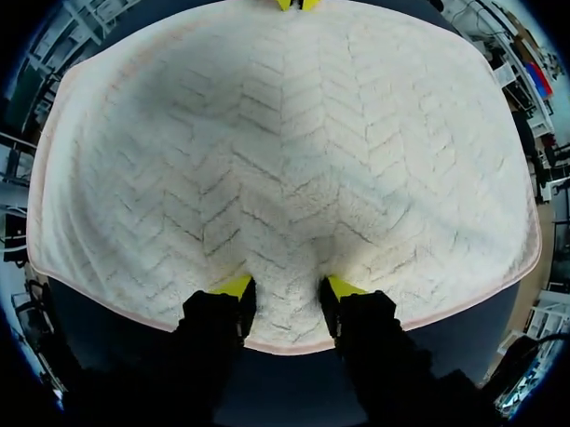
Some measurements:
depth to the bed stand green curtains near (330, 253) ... Not in view
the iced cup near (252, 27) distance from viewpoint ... Not found
